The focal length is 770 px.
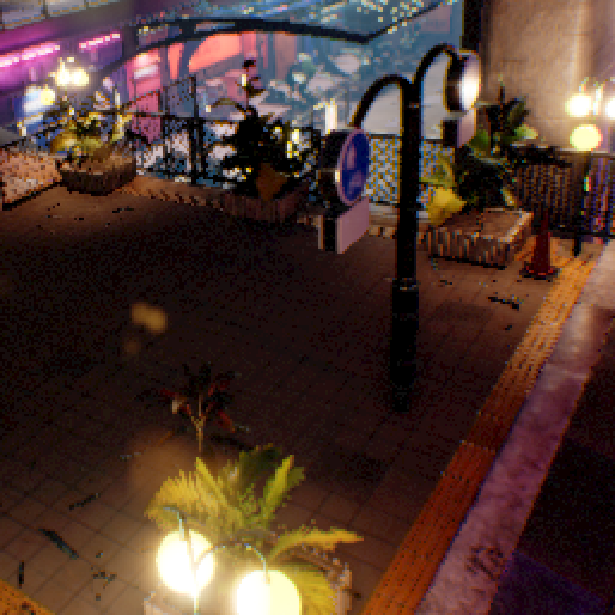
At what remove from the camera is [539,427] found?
7829mm

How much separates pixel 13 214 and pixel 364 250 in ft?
20.5

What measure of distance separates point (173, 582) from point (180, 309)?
20.9 feet

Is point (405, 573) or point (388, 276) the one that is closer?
point (405, 573)

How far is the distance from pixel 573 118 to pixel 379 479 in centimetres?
684

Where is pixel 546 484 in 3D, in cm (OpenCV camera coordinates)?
(188, 144, 719)

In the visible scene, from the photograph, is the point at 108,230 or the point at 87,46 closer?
the point at 108,230

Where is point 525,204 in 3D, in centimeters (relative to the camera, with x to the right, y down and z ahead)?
(292, -151, 1172)

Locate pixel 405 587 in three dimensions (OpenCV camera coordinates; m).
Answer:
(0.64, 2.04, 6.17)

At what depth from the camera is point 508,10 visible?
1126 centimetres

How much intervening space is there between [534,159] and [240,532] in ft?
23.8

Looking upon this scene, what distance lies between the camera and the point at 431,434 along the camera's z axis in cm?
778

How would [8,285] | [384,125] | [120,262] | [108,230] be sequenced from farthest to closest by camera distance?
1. [384,125]
2. [108,230]
3. [120,262]
4. [8,285]

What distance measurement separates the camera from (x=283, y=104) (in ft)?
140

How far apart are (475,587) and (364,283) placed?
4.94 m

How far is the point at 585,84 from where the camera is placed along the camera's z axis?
11.6m

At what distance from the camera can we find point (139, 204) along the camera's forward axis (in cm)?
1316

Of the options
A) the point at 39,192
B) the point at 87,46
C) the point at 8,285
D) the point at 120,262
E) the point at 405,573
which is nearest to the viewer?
the point at 405,573

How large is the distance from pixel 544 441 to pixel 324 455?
1.94 m

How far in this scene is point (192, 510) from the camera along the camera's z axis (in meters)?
5.10

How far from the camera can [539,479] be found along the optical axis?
7.20 m

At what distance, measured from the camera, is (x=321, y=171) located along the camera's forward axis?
18.0 ft

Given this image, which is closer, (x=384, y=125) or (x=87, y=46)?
(x=87, y=46)
